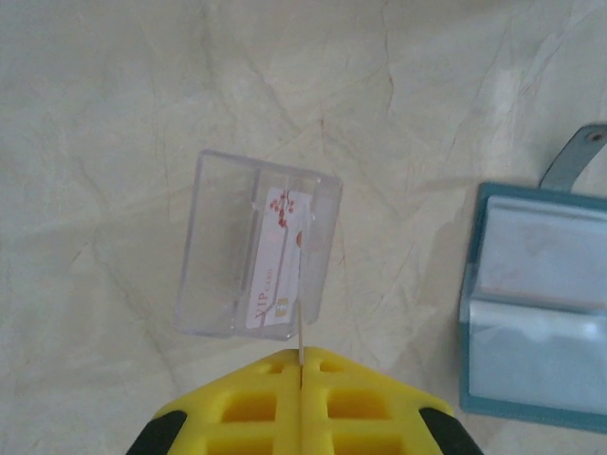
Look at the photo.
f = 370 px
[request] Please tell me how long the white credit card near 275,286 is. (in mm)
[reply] 87 millimeters
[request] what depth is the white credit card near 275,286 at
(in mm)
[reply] 234 millimeters
